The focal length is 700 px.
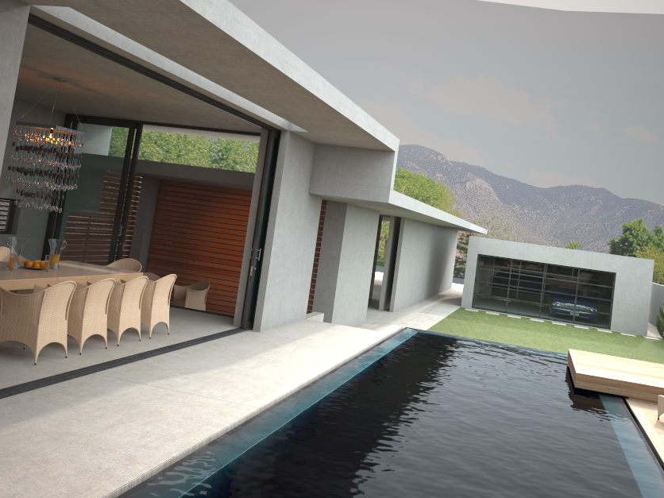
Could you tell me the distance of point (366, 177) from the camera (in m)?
12.4

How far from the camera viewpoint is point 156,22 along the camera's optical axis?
218 inches

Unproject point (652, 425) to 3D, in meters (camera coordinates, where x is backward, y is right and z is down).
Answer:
(-8.44, 3.79, 2.08)

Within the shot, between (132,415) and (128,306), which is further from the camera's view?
(128,306)

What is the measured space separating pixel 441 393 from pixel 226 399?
111 inches

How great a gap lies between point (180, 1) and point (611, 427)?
21.4ft

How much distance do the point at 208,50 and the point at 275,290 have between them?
6088mm

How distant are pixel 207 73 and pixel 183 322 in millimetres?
5039

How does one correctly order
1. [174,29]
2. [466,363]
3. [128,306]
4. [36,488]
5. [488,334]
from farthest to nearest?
[488,334], [466,363], [128,306], [174,29], [36,488]

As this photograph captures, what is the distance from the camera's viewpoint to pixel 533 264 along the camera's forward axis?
88.3 feet

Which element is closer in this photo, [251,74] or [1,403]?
[1,403]

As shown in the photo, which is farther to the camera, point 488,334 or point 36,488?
point 488,334

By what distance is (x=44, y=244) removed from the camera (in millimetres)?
13495

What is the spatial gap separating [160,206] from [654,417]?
39.1 feet

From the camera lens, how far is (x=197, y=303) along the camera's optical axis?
588 inches

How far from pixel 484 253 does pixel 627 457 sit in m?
20.6

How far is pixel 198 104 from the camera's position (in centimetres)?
979

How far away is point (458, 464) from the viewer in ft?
20.1

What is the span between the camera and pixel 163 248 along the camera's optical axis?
16972 millimetres

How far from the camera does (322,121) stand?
9.77 meters

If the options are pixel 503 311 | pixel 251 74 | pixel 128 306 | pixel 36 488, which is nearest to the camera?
pixel 36 488

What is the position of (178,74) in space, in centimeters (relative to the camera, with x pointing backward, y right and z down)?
(-781, -173, -196)

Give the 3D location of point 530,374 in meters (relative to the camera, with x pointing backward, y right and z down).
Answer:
(-10.81, 3.01, 1.89)
